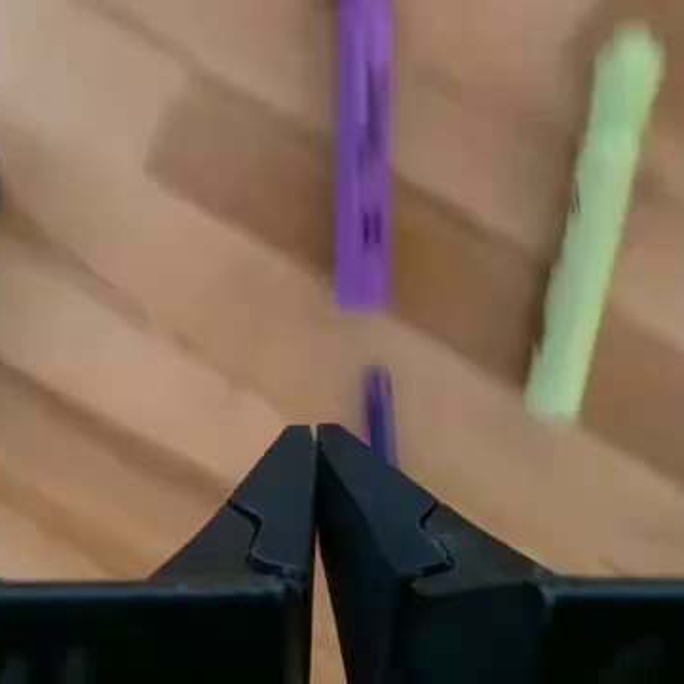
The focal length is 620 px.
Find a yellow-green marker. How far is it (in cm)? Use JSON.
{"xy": [591, 217], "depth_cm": 20.0}
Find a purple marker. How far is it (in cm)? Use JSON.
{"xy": [363, 154], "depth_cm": 19.7}
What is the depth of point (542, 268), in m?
0.218
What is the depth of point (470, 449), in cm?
24.0
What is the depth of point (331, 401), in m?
0.236
